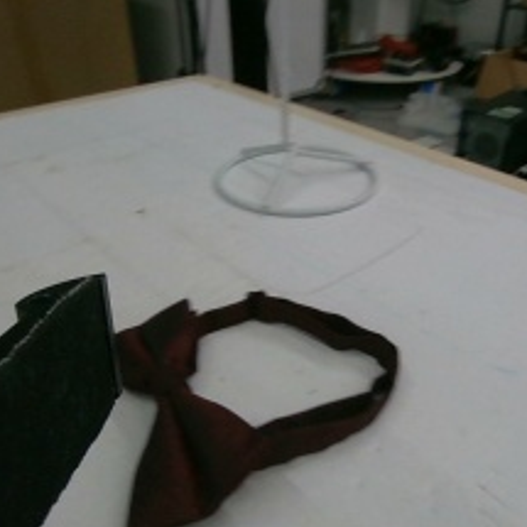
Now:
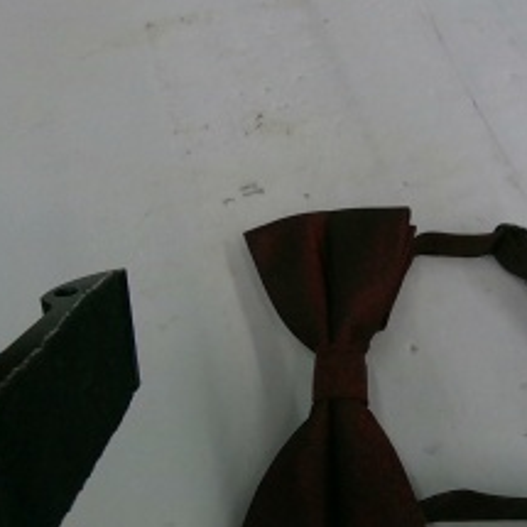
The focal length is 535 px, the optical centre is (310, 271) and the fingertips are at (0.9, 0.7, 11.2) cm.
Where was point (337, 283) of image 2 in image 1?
[154, 350]
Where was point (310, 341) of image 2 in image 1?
[148, 386]
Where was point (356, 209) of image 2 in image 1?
[156, 316]
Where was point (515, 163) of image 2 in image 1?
[252, 276]
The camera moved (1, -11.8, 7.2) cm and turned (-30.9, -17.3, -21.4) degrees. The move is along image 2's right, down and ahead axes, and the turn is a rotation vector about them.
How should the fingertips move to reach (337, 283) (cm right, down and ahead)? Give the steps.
In image 1: (154, 350)
Lens distortion: small
With the camera's turn undone = (154, 350) rotated by (30.9, 17.3, 21.4) degrees = (352, 21)
Parallax in y = 21 - 283 = -262 px
Pixels from centre = 21 - 271 = -250 px
Depth = (focal length * move down - pixels from centre * move ahead) / parallax = (535 * (-11.8) - (-250) * 7.2) / (-262) = (-6313 - (-1800)) / (-262) = -4513 / (-262) = 17.2 cm
Right of the camera = (x - centre x) * depth / focal length = (337 - 310) * 17.2 / 535 = 0.9 cm
Down from the camera = (y - centre y) * depth / focal length = (283 - 271) * 17.2 / 535 = 0.4 cm
Offset = (right, down, depth) - fingertips = (0.9, 0.4, 17.2) - (0.9, 0.7, 11.2) = (0.0, -0.3, 6.0) cm
Between the fingers? no
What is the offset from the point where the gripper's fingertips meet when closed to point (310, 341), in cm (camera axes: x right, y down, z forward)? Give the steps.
In image 1: (148, 386)
Lens distortion: small
With the camera's turn undone = (148, 386) rotated by (30.9, 17.3, 21.4) degrees = (335, 57)
Parallax in y = 57 - 341 = -284 px
Pixels from centre = 57 - 271 = -214 px
Depth = (focal length * move down - pixels from centre * move ahead) / parallax = (535 * (-11.8) - (-214) * 7.2) / (-284) = (-6313 - (-1540.8)) / (-284) = -4772.2 / (-284) = 16.8 cm
Right of the camera = (x - centre x) * depth / focal length = (310 - 310) * 16.8 / 535 = 0.0 cm
Down from the camera = (y - centre y) * depth / focal length = (341 - 271) * 16.8 / 535 = 2.2 cm
Offset = (right, down, depth) - fingertips = (0.0, 2.2, 16.8) - (0.9, 0.7, 11.2) = (-0.9, 1.5, 5.6) cm
Between the fingers? no
